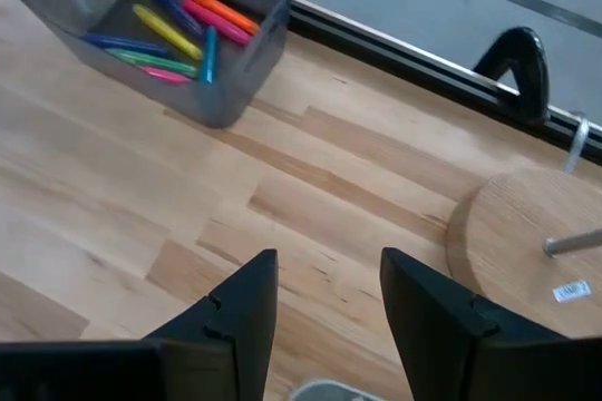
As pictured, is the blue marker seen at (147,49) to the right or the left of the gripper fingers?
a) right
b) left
b

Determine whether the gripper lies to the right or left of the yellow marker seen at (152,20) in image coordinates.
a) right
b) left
a

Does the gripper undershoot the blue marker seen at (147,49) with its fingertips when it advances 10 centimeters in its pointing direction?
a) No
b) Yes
b

